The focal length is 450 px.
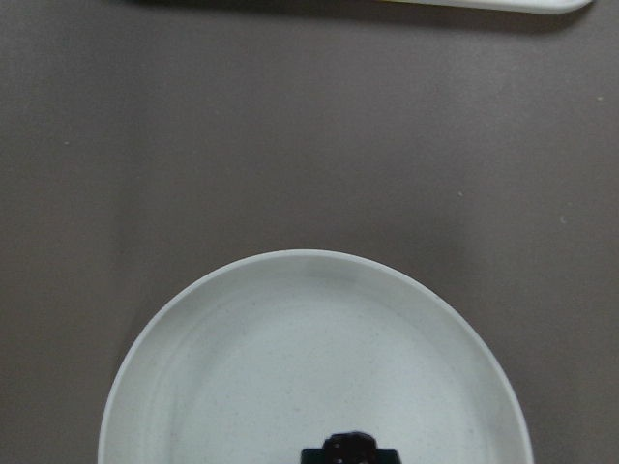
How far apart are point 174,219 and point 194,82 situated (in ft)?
0.267

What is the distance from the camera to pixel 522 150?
235 millimetres

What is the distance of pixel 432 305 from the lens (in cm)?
20.2

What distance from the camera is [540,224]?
9.03 inches

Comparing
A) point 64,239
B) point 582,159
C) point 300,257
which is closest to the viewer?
point 300,257

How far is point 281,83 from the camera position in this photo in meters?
0.255

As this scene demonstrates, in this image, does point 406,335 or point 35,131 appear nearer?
point 406,335

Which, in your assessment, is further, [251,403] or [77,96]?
[77,96]

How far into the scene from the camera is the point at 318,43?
25.6 centimetres

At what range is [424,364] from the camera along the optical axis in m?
0.214

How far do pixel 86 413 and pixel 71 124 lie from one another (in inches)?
6.58

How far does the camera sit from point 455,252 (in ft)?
0.763

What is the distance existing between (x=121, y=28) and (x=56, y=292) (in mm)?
162

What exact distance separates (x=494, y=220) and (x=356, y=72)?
4.35 inches

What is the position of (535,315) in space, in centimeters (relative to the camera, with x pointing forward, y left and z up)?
(22.4, -11.3, -4.3)

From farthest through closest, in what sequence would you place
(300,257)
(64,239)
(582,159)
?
(64,239), (582,159), (300,257)

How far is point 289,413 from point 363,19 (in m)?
0.216

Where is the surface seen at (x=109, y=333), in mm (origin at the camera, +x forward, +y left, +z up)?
(249, 112, -57)

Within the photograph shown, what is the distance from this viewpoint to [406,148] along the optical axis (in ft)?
0.796

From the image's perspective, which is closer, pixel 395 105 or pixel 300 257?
pixel 300 257

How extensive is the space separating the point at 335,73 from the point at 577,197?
144 millimetres

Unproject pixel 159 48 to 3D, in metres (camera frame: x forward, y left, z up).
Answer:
(0.267, 0.091, 0.109)

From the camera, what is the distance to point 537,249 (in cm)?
22.8
